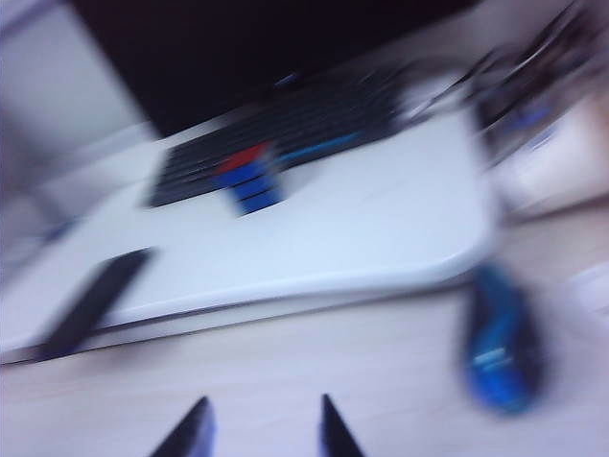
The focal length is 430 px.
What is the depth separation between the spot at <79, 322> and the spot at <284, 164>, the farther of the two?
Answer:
Approximately 12.0 cm
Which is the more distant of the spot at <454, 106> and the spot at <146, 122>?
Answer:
The spot at <146, 122>
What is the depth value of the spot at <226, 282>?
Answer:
Approximately 41.0 cm
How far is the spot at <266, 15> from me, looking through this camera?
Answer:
Approximately 58.8 cm
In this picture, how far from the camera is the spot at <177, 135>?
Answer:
Approximately 82.6 cm
